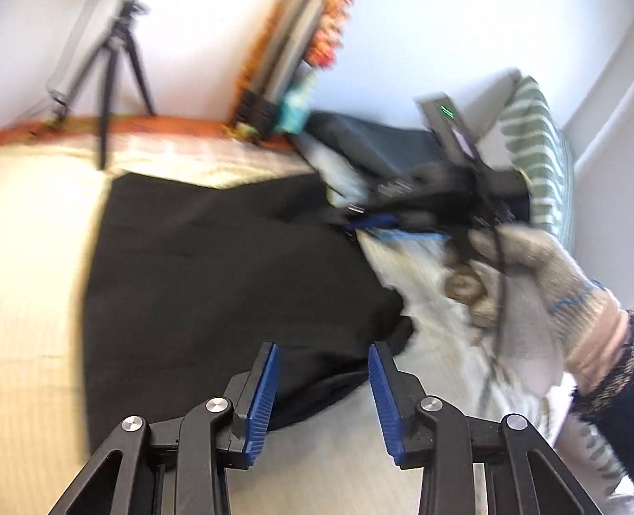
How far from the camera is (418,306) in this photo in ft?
1.039

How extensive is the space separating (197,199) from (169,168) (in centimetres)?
8.5

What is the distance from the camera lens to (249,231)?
0.228 m

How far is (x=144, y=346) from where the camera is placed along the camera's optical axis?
5.77 inches

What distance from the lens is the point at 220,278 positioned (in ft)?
0.652

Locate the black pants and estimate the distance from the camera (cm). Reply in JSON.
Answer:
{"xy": [216, 273], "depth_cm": 20.1}

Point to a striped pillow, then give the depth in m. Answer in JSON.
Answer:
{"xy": [542, 150], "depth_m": 0.525}

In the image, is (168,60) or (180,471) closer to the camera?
(180,471)

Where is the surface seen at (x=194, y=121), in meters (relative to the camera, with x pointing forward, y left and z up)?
(0.391, 0.192, 0.215)

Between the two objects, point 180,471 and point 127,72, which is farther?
point 127,72

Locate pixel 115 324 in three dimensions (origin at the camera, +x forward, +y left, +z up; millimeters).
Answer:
(150, 130, -40)

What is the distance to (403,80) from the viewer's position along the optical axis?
486 mm

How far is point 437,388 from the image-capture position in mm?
248

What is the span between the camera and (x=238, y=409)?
6.9 centimetres

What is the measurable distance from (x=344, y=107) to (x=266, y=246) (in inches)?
16.10

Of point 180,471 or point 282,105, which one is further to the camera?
point 282,105

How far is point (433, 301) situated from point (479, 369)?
0.346 ft

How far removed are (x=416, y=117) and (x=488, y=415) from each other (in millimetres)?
596

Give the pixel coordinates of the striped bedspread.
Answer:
(13, 292)

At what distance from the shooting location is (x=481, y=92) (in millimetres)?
558
